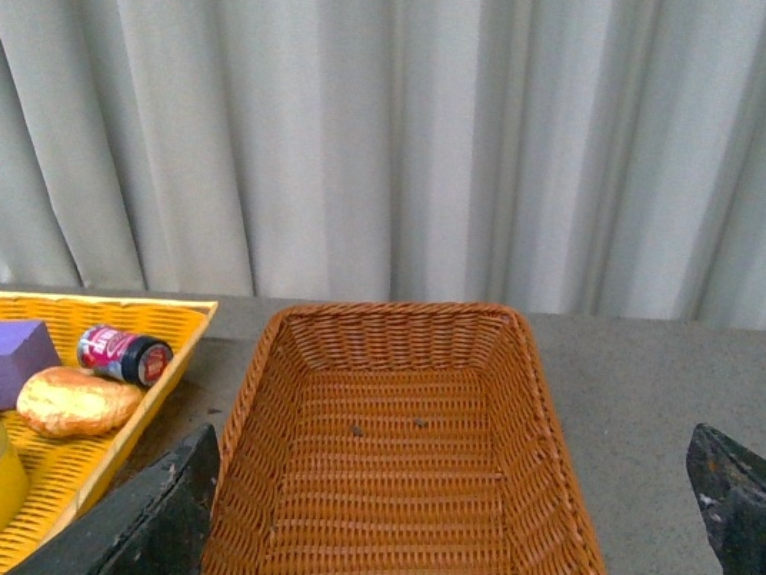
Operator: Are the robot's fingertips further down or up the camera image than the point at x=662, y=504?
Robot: up
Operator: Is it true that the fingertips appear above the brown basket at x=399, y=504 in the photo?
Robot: yes
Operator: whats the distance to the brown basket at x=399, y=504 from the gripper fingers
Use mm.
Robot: ~337 millimetres
